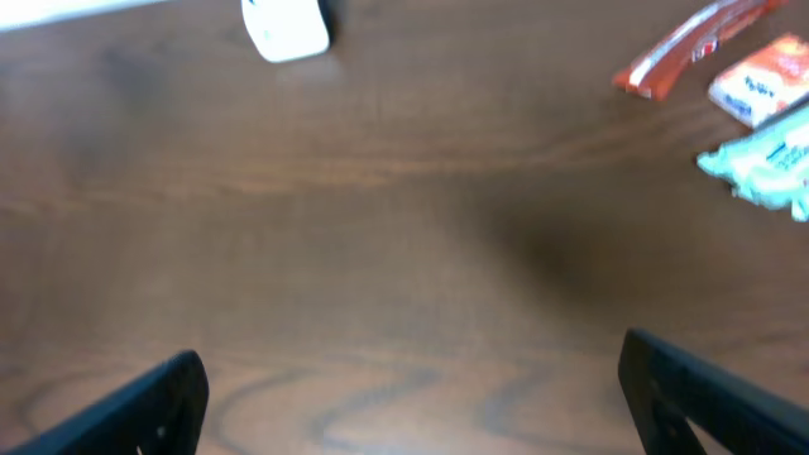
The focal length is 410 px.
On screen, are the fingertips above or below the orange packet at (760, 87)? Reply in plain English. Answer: The fingertips appear below the orange packet at (760, 87) in the shot.
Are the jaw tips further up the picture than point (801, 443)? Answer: Yes.
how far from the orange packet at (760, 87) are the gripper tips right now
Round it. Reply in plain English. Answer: Close to 41 cm.
